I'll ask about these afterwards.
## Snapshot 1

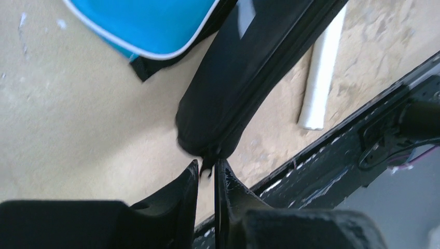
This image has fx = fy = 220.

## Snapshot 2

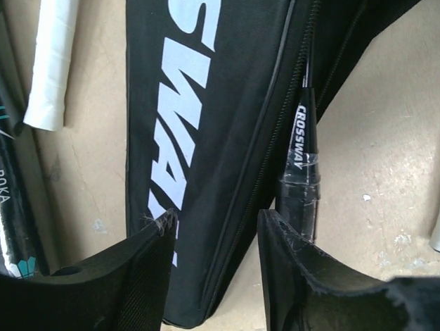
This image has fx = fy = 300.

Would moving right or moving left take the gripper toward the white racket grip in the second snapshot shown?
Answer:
Left
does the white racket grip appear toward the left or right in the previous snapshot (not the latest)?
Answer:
Right
